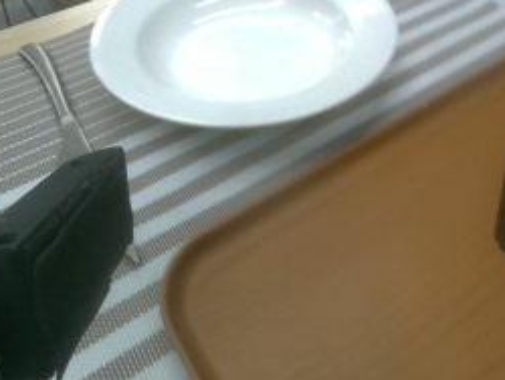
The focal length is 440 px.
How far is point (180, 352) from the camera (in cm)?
17.7
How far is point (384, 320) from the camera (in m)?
0.194
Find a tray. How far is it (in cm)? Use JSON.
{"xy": [354, 283], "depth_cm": 20.6}
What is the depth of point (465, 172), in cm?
24.9
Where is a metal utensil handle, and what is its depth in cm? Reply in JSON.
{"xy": [33, 53], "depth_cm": 34.0}
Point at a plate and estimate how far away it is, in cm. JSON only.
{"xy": [245, 39], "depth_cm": 34.3}
